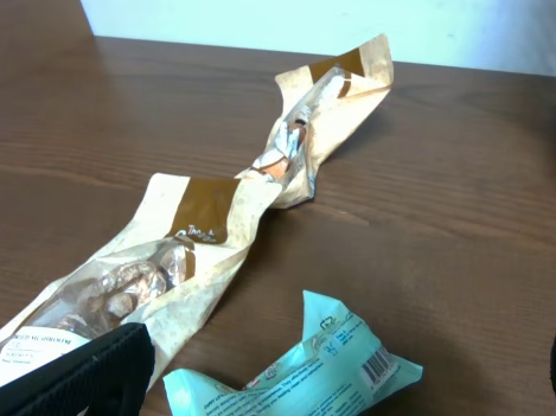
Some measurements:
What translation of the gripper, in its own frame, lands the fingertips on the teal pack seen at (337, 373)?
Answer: right 0.3 centimeters, down 8.3 centimeters, forward 6.4 centimeters
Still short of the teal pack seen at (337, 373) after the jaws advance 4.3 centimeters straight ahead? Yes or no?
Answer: yes
